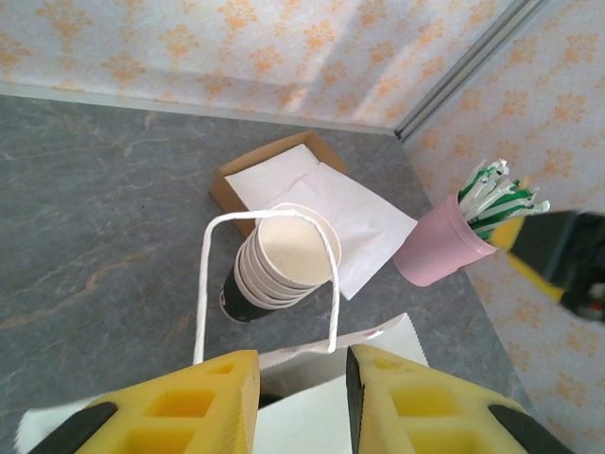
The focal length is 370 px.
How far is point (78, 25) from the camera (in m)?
0.479
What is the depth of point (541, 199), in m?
0.678
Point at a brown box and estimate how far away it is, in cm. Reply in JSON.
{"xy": [221, 189], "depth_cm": 52.6}
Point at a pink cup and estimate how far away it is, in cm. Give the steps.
Position in the image: (441, 245)
Edges: (419, 220), (456, 271)
Apparent size = √((456 − 419)² + (271 − 220)²) = 63 px
Real size ≈ 10.1 cm
Distance = focal length × real size / apparent size = 370 × 10.1 / 63 = 59.3 cm
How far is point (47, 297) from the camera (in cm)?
39.4
